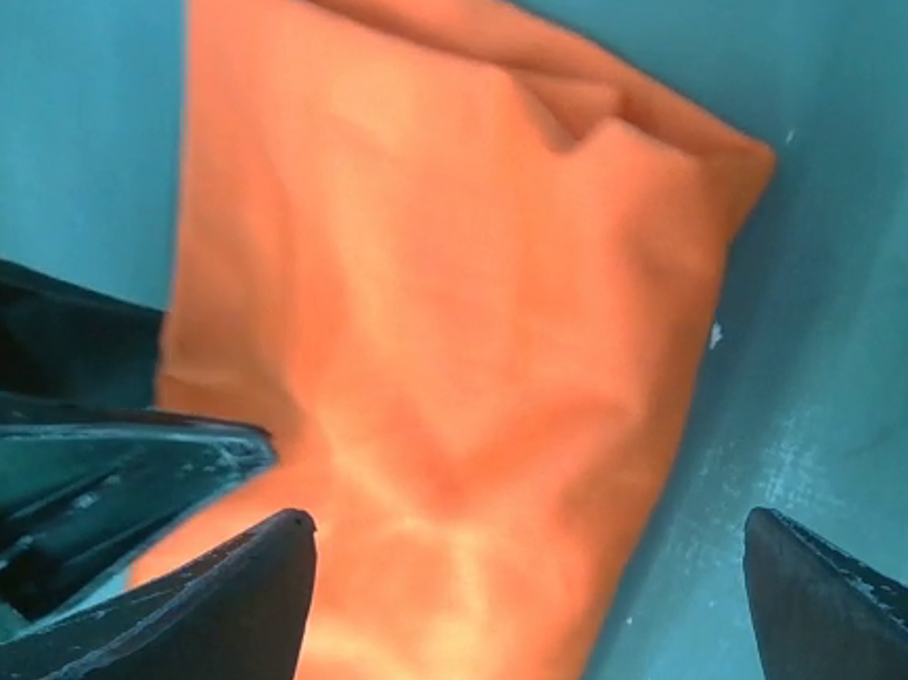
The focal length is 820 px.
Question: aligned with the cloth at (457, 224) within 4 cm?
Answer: Yes

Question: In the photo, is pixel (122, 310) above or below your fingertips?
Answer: Pixel (122, 310) appears above the fingertips in the photo.

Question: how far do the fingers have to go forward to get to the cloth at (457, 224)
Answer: About 8.1 cm, forward only.

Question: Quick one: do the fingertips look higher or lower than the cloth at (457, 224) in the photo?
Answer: In the photo, the fingertips appear lower than the cloth at (457, 224).

